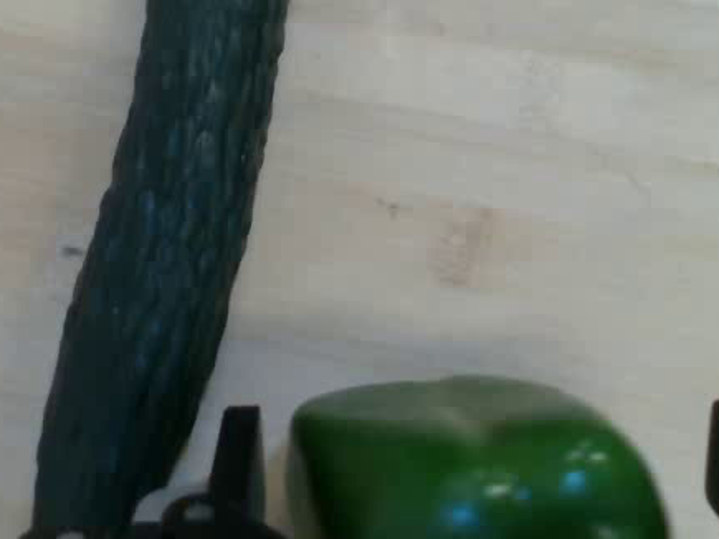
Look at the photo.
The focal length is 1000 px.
The pepper @ (486, 486) has a depth from the camera of 15.7 cm.
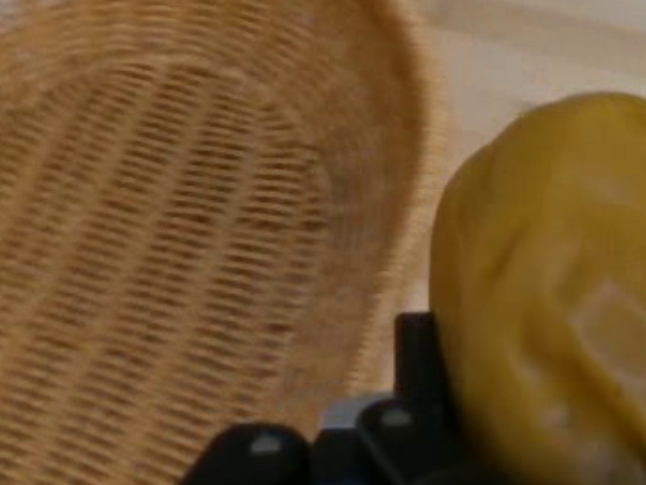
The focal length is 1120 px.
The potato @ (606, 313) has a depth from the camera of 14.7 cm.
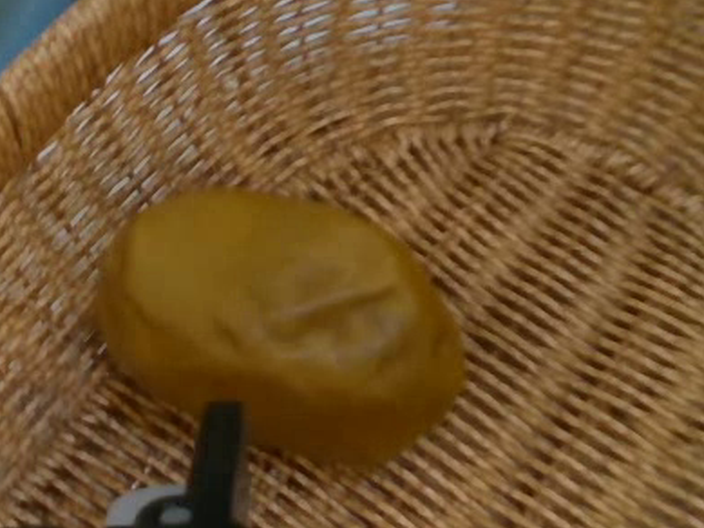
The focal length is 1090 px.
The yellow-brown potato @ (281, 322) has a depth from the camera of 24.5 cm.
